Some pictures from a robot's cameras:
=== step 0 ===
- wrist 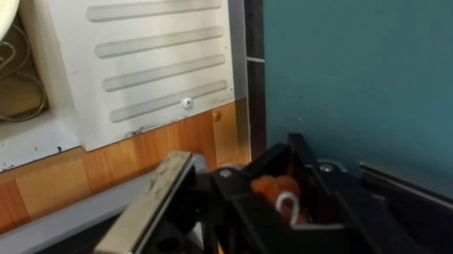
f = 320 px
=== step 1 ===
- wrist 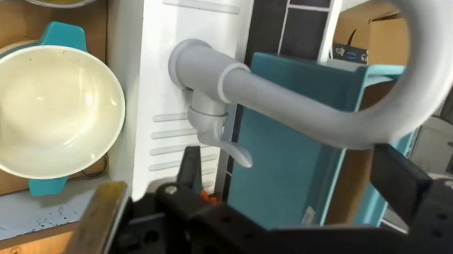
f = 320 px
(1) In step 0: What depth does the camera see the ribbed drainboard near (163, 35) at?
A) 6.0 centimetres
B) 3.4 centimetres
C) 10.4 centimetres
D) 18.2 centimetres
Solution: D
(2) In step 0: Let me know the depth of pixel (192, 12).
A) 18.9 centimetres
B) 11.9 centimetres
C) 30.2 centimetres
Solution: A
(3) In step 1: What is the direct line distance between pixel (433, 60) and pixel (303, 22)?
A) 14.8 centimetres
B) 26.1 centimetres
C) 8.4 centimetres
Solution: A
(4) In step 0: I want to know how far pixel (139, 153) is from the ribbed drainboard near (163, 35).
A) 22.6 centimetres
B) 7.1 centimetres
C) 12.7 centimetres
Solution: B
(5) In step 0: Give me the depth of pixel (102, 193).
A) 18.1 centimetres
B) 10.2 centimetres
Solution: A
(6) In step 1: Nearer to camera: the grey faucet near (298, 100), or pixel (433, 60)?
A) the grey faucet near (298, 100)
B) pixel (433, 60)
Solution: B
